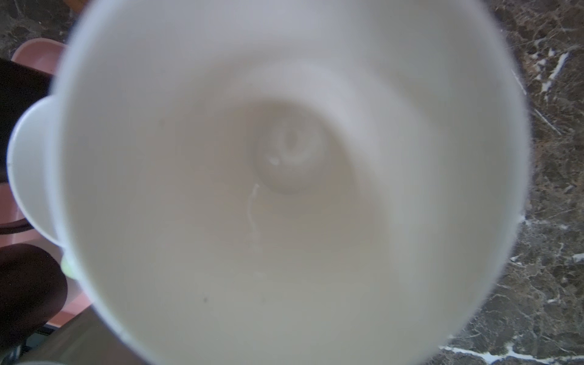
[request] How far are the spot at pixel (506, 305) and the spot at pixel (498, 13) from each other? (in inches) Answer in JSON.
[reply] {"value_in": 11.7}
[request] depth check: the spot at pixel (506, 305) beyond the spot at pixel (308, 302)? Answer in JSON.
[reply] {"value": true}
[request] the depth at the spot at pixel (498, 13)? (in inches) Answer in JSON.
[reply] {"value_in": 7.8}
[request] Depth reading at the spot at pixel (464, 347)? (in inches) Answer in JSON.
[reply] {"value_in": 9.7}
